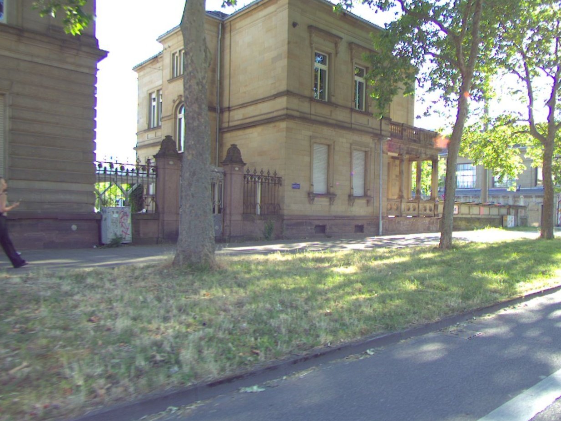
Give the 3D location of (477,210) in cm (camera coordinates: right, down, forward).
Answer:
(1282, 1, 2940)

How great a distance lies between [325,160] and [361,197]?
9.09ft

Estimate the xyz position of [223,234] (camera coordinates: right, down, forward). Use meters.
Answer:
(-2.05, 0.84, 16.14)

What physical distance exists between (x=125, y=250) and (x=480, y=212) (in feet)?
81.4

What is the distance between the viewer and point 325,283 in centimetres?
784

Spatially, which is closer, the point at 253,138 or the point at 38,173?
the point at 38,173

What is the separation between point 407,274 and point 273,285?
133 inches

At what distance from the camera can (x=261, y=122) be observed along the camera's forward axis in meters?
18.8

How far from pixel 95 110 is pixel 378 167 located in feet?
43.9

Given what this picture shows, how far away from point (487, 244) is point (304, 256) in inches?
355

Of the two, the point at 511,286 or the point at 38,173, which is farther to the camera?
the point at 38,173

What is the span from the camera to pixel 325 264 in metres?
10.1

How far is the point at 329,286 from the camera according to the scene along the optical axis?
7685 mm

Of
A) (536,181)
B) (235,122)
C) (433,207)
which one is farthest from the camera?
(536,181)

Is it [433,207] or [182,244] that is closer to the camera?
[182,244]

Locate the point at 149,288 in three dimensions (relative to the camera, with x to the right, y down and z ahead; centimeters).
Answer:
(-200, 115, 683)

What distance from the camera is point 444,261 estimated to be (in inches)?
458

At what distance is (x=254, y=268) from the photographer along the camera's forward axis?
29.5 ft

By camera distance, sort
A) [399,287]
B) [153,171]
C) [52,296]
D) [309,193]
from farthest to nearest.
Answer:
1. [309,193]
2. [153,171]
3. [399,287]
4. [52,296]

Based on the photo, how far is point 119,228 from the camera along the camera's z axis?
508 inches

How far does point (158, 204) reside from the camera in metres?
14.4

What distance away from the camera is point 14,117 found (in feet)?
37.8

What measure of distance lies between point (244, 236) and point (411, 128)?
12276 mm
